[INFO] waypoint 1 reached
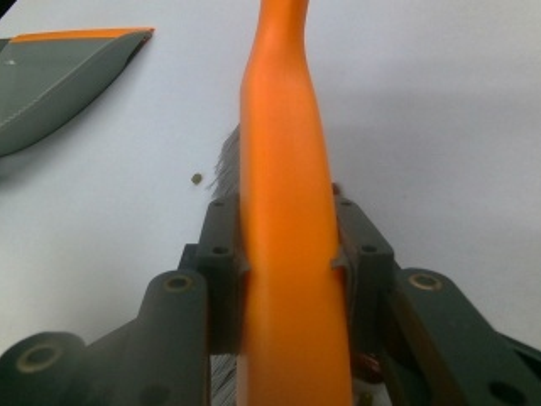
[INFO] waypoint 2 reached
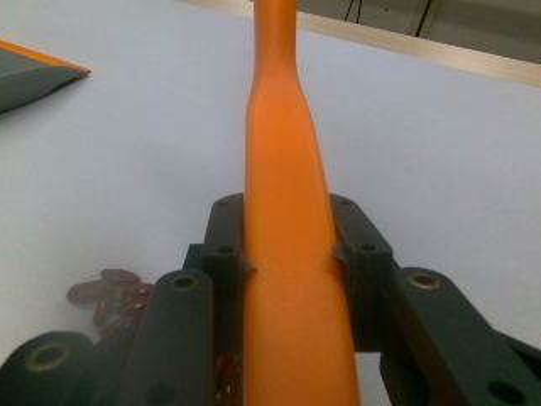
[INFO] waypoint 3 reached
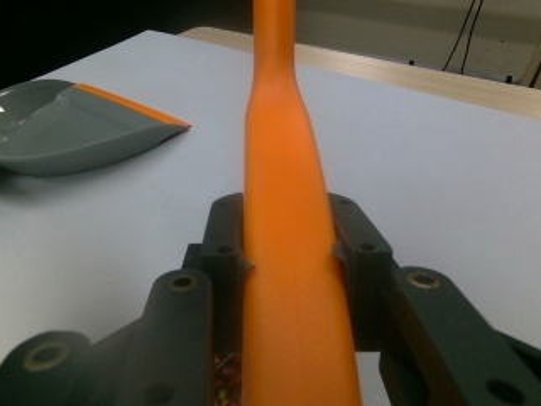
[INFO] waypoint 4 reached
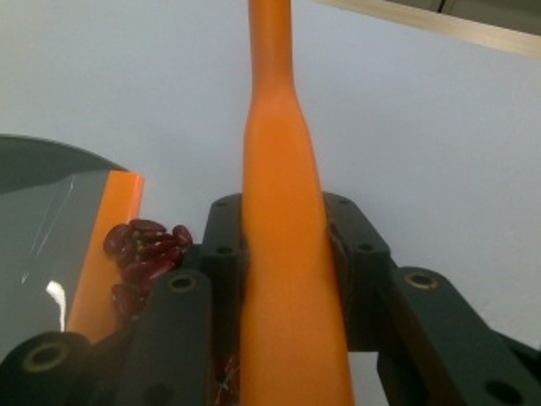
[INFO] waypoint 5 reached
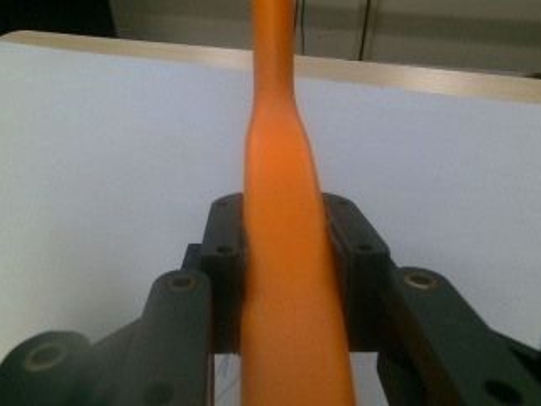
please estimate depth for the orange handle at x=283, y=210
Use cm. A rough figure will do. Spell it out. Ten centimetres
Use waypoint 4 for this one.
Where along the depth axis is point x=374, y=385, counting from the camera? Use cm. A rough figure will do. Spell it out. Eleven centimetres
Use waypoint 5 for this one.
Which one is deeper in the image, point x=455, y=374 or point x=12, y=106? Point x=12, y=106
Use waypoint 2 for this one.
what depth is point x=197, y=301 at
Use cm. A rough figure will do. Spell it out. Six centimetres
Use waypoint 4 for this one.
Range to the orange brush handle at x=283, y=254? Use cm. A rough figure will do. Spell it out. Eight centimetres
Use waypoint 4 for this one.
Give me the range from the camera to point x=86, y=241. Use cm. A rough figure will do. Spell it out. Sixteen centimetres
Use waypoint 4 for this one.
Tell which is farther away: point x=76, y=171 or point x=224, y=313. Point x=76, y=171
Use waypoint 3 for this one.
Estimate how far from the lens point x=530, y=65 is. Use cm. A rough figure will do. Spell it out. One hundred nineteen centimetres
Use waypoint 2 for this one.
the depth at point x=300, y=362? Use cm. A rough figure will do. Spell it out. Seven centimetres
